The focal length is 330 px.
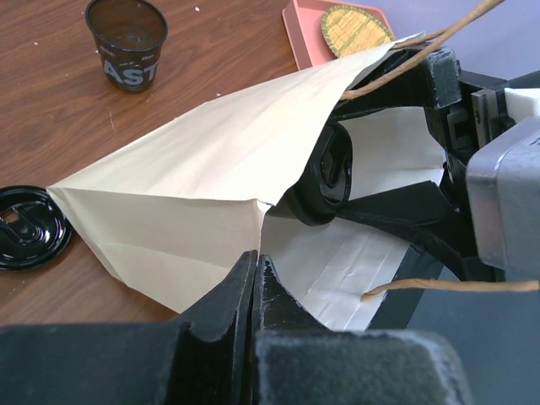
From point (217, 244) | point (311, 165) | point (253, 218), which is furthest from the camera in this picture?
point (311, 165)

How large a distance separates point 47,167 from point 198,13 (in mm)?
358

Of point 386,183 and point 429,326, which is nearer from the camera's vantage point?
point 386,183

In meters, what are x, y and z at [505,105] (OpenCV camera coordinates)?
(0.096, -0.042, 0.136)

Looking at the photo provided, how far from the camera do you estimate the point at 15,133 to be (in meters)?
0.38

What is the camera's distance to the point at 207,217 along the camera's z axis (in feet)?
0.53

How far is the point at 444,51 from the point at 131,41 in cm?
44.2

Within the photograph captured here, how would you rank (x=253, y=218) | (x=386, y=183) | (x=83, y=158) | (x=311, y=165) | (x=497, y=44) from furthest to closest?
(x=497, y=44) → (x=83, y=158) → (x=386, y=183) → (x=311, y=165) → (x=253, y=218)

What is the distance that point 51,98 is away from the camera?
412 mm

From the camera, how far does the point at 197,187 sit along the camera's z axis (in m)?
0.17

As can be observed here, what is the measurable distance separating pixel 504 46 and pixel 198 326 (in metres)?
0.77

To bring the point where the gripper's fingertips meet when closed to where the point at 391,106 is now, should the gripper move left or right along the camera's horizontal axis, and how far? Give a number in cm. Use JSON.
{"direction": "right", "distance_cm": 6.9}

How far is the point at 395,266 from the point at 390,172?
0.268ft

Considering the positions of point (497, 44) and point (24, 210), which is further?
point (497, 44)

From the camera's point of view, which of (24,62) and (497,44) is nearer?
(24,62)

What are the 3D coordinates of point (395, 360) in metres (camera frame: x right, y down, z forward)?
(0.012, 0.015, 0.032)

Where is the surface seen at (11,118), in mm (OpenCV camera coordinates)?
(-314, -103, 386)

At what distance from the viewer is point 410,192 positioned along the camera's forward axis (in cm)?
23.4

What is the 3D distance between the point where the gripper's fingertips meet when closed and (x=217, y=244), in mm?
32

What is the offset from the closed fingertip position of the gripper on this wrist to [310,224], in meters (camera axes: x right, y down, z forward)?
(0.035, -0.010, 0.100)

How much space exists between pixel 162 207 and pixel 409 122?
7.58 inches

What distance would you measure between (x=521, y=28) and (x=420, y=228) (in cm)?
61.3

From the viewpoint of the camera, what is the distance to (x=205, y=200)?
155 millimetres

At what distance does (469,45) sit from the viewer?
0.64 m

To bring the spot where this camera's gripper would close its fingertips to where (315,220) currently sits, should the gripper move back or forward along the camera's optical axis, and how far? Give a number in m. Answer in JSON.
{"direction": "forward", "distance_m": 0.098}

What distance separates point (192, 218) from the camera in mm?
173

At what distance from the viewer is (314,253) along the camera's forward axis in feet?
0.90
